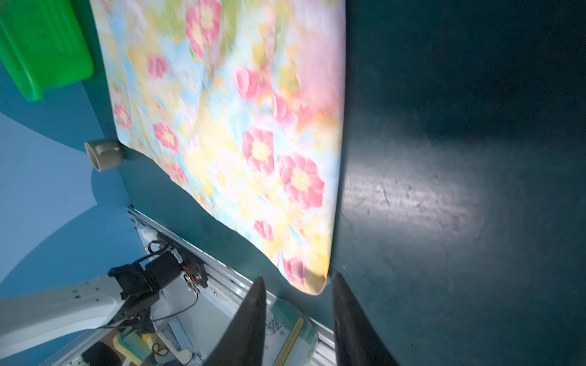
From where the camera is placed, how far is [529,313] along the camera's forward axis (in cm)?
12.8

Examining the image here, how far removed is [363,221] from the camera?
0.175 metres

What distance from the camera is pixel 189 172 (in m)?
0.302

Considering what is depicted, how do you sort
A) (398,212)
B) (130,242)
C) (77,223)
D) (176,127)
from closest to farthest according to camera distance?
(398,212), (176,127), (77,223), (130,242)

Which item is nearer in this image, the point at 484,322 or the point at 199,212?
the point at 484,322

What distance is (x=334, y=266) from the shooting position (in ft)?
0.691

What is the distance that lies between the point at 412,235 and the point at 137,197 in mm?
642

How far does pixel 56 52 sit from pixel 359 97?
527 millimetres

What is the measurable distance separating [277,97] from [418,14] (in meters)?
0.097

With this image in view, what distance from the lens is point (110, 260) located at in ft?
2.115

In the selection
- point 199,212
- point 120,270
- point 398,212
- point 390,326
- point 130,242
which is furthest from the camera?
point 130,242

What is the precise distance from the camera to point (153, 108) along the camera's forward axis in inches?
11.47

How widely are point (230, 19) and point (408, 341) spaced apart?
11.96 inches

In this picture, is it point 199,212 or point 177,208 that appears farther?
point 177,208

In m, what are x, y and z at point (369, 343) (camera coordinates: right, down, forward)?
(0.022, 0.047, 0.059)

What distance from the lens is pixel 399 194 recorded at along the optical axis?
0.150m

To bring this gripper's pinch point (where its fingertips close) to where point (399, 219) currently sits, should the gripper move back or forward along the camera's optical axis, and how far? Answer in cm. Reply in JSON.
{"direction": "forward", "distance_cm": 6.2}

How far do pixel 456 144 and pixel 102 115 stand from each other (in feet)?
2.231

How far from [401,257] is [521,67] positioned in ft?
0.436

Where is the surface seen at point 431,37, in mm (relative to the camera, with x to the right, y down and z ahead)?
(75, -68, 113)

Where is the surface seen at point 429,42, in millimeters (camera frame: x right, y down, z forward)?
(75, -66, 114)

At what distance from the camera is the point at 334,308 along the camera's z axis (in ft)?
0.285

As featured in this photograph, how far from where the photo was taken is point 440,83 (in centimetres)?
11.7

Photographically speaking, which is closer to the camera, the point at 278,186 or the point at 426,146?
the point at 426,146

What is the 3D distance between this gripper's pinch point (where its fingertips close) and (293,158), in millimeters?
99

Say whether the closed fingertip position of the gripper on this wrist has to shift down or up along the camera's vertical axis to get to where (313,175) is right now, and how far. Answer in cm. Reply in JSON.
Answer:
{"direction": "up", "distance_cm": 4.7}

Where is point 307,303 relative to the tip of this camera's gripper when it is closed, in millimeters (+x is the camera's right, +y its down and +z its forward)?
(18, 108, 166)
